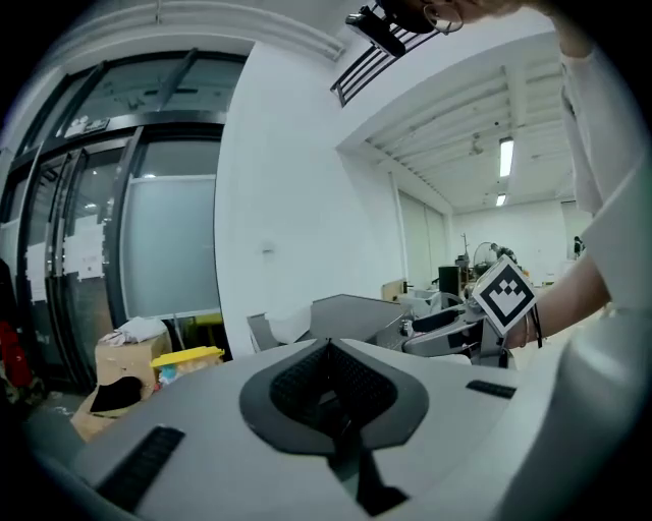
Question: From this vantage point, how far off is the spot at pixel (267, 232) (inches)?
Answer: Around 45.5in.

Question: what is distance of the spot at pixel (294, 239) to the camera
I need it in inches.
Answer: Around 50.5in.

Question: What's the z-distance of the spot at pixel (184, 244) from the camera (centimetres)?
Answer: Around 106.7cm.

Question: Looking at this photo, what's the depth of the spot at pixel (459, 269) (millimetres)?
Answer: Around 2372mm.

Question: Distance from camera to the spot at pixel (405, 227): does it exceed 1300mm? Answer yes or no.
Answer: Yes.

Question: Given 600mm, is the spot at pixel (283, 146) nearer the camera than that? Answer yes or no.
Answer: No.

